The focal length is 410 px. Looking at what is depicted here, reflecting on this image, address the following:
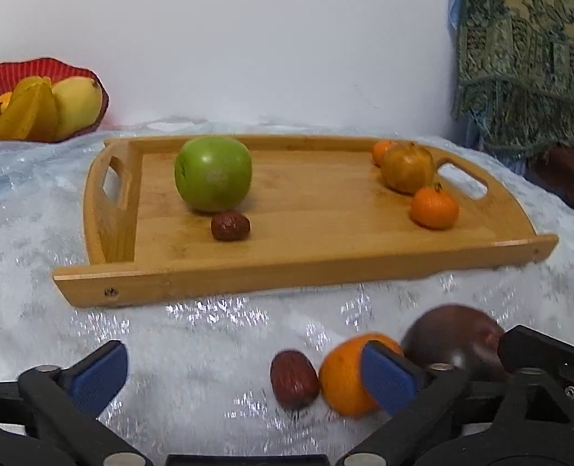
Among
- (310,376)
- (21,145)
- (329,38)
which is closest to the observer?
(310,376)

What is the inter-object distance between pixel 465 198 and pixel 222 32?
20.18 inches

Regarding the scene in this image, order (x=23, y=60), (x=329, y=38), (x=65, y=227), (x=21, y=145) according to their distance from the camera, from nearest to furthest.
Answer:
1. (x=65, y=227)
2. (x=21, y=145)
3. (x=23, y=60)
4. (x=329, y=38)

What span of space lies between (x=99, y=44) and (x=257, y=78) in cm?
29.5

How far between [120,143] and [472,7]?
2.530 ft

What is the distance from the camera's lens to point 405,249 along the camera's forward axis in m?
0.258

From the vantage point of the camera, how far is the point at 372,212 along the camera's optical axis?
34.6cm

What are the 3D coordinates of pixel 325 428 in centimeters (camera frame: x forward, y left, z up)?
(17.3, -1.9, -8.9)

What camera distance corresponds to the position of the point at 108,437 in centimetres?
6.3

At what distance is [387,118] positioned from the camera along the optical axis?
838 millimetres

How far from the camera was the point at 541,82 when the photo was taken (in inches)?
29.68

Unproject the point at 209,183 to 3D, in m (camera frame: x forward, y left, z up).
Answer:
(0.286, 0.055, 0.035)

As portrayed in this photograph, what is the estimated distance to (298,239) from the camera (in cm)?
29.3

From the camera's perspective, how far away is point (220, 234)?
27.2 cm

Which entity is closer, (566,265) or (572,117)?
(566,265)

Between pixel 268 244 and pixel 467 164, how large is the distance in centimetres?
25.9

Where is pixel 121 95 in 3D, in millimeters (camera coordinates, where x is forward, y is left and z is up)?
(657, 287, 247)

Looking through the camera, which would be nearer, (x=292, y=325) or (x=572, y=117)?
(x=292, y=325)

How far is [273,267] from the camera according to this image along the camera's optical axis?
0.759ft

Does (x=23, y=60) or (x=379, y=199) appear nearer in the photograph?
(x=379, y=199)

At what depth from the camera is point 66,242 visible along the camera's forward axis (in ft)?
0.881

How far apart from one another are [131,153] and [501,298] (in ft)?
1.170

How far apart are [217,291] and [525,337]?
162mm
